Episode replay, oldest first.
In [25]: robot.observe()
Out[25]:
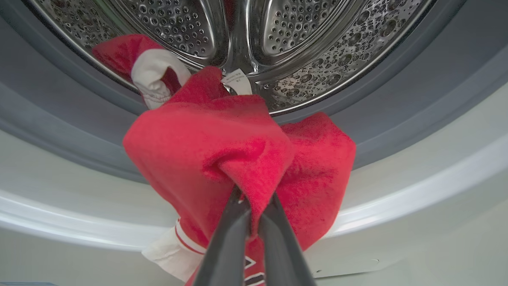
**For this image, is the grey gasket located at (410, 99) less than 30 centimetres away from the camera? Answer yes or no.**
Yes.

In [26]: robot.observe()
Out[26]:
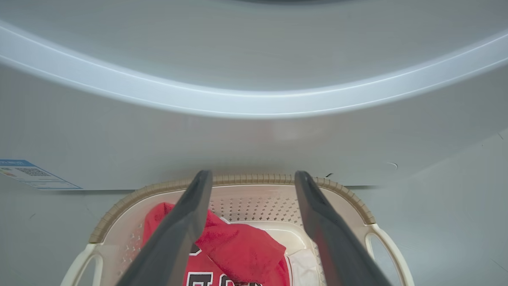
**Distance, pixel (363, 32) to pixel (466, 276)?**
46.7 centimetres.

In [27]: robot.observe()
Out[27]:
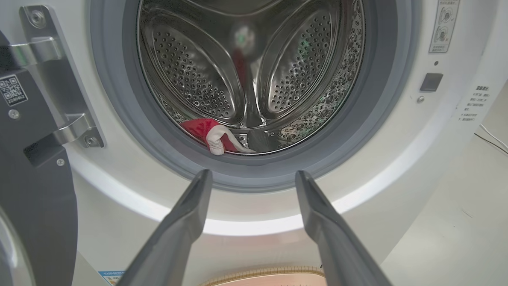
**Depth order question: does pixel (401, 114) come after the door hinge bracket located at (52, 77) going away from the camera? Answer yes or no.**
Yes.

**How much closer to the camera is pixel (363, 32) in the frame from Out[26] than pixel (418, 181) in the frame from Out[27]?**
16.0 centimetres.

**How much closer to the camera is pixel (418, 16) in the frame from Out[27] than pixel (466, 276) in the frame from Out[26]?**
12.6 centimetres.

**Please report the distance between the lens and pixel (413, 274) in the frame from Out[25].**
40.4 centimetres.

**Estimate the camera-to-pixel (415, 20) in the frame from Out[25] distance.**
13.9 centimetres.

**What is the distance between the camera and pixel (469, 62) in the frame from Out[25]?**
11.0 centimetres.

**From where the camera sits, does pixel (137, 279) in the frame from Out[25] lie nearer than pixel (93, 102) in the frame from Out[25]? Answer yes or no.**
No.

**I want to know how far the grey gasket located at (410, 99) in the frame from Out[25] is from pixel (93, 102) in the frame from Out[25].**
20.3 centimetres.

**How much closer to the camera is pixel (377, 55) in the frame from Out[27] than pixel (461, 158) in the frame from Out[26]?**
22.5 centimetres.

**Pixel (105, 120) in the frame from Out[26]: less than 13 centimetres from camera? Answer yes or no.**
No.

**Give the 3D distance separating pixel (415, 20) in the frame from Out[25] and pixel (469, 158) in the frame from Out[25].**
11.7 centimetres.

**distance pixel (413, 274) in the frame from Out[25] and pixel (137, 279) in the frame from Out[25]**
52.2 centimetres.

